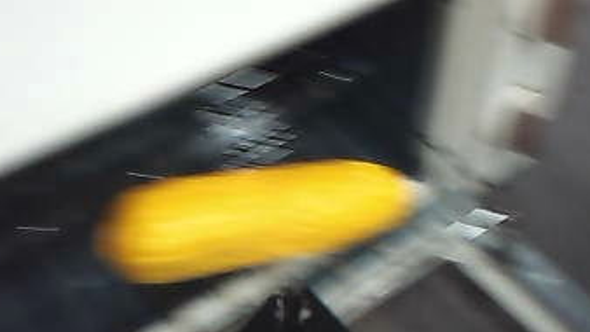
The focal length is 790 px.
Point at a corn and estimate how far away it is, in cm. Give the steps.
Location: (177, 228)
Endpoints: (246, 170), (264, 263)
Size in pixels = √((264 − 246)² + (263 − 170)²) = 95 px
True size ≈ 4.1 cm
Distance from the camera = focal length × true size / size in pixels = 790 × 4.1 / 95 = 34.1 cm
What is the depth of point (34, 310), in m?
0.414
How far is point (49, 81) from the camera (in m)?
0.268
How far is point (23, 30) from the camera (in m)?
0.289
